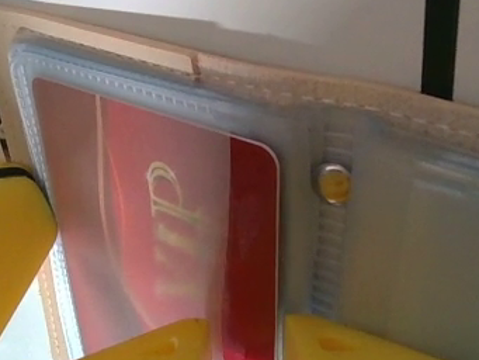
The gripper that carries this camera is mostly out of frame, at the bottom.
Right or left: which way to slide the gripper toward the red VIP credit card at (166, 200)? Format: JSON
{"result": "left"}

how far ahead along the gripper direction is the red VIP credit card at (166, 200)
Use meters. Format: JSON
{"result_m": 0.011}

